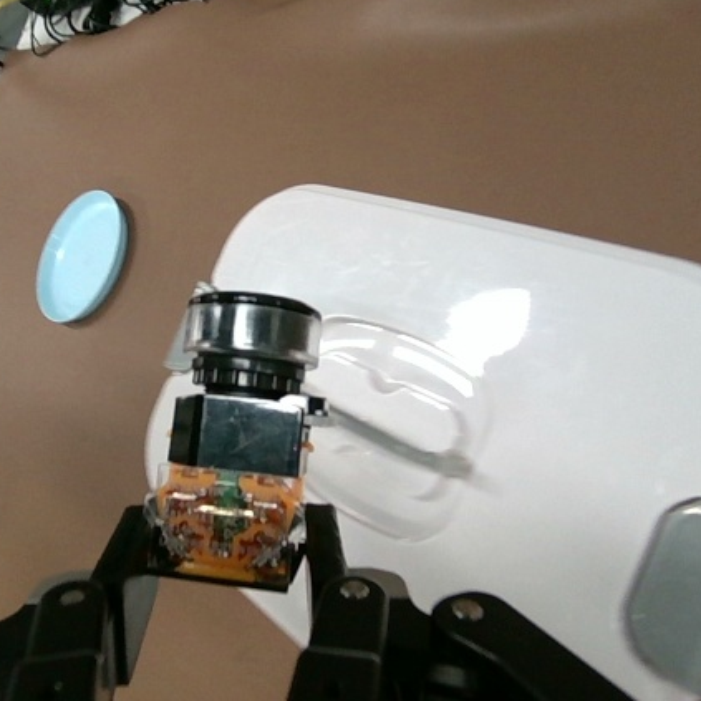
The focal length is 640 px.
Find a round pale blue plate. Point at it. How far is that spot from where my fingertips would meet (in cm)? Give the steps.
Where the fingertips would meet: at (228, 539), depth ≈ 16.4 cm
Round pale blue plate: at (85, 252), depth ≈ 85.6 cm
Forward = object depth - fingertip depth = 85.6 - 16.4 = 69.2 cm
Right of the fingertips ≈ -23.7 cm
Down from the fingertips ≈ -13.1 cm
Straight-line distance = √(forward² + right² + down²) = √(69.2² + (-23.7)² + (-13.1)²) = 74.3 cm
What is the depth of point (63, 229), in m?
0.903
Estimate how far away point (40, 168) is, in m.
1.047
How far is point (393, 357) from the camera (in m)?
0.339
